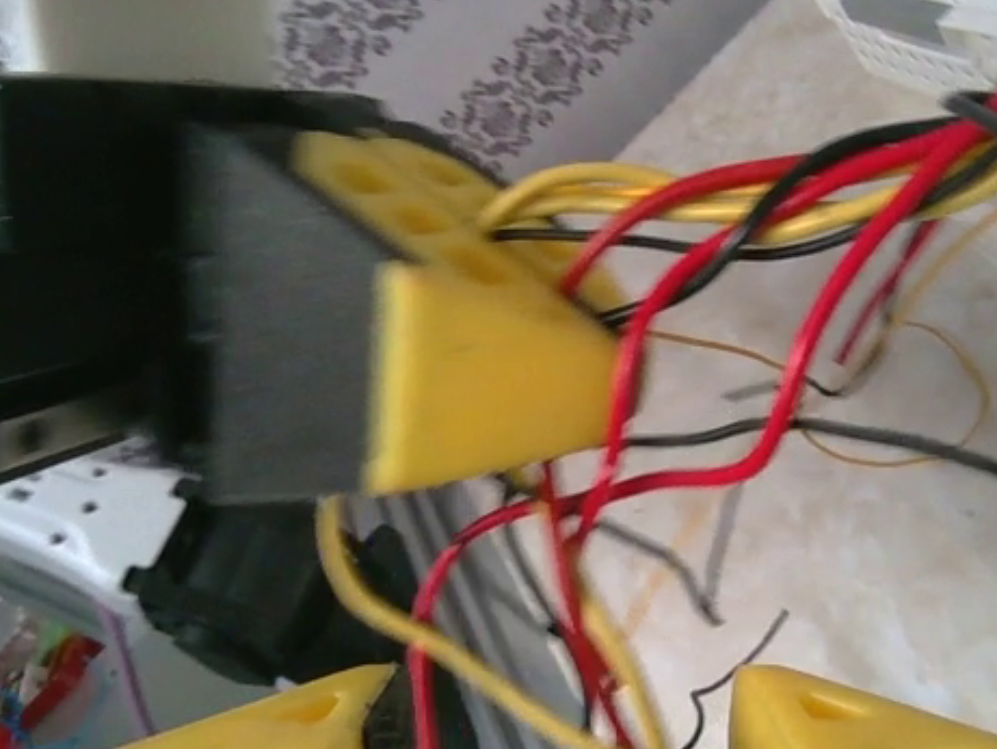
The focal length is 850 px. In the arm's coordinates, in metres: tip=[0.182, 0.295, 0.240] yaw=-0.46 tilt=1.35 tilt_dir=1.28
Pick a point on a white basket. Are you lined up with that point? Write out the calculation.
White basket: pixel (937, 31)
Going straight down, the gripper lands: below the picture
Gap right in the picture ≈ 0.107 m
Gap up in the picture ≈ 0.344 m
Picture right, in the arm's axes = (cos(yaw), sin(yaw)) = (cos(-0.46), sin(-0.46)) = (0.896, -0.444)
Picture up, in the arm's axes = (-sin(yaw), cos(yaw)) = (0.444, 0.896)
Move = gap right × picture right + gap up × picture up = 0.107 × (0.896, -0.444) + 0.344 × (0.444, 0.896) = (0.249, 0.261) m
New position = tip + move = (0.182, 0.295) + (0.249, 0.261) = (0.431, 0.556) m
Distance to move = √(0.249² + 0.261²) = 0.361 m
Lined up (within 0.02 m)? 0.361 ≥ 0.02, so no
